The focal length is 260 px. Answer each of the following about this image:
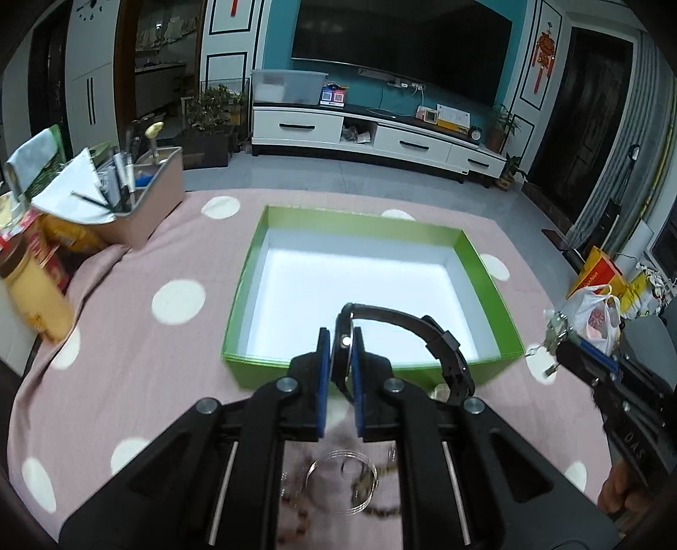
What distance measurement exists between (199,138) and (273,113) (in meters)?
0.502

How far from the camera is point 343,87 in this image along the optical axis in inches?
59.61

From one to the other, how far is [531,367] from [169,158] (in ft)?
2.107

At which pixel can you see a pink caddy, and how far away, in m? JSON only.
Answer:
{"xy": [157, 203], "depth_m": 0.337}

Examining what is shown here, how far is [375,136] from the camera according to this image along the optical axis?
5.359 feet

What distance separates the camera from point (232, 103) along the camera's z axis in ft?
4.744

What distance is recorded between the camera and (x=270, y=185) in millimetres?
1395

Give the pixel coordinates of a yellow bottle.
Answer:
(38, 296)

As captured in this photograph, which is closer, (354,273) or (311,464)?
(311,464)

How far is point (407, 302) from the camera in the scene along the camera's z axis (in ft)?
1.073

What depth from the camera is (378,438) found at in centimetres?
6.2

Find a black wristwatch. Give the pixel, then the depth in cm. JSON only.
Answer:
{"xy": [444, 343], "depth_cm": 11.2}

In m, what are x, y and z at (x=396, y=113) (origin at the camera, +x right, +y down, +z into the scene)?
(0.453, -1.209, 1.742)

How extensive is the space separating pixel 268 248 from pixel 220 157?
1.464 meters

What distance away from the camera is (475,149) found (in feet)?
5.576

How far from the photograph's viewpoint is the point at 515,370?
0.267 m

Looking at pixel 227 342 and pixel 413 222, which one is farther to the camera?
pixel 413 222

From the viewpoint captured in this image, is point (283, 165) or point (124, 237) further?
point (283, 165)

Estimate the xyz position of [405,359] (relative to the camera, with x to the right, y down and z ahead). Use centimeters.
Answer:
(7.3, 10.0, 26.6)

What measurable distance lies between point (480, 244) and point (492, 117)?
2.136 metres
